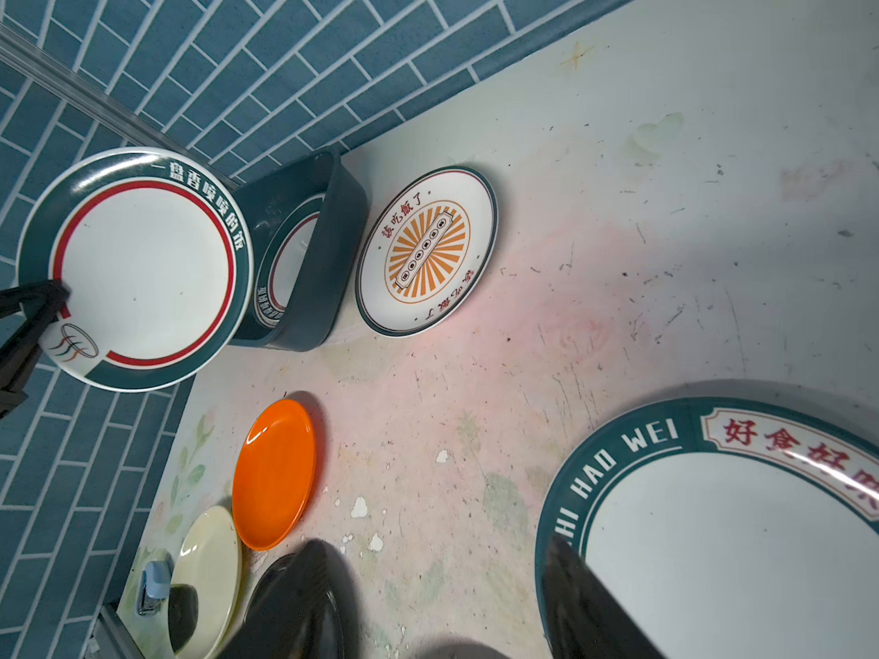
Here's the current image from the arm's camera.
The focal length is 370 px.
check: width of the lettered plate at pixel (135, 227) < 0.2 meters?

yes

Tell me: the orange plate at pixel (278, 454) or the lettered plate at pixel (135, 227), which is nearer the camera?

the lettered plate

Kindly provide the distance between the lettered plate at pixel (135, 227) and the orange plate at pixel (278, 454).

about 25.8 centimeters

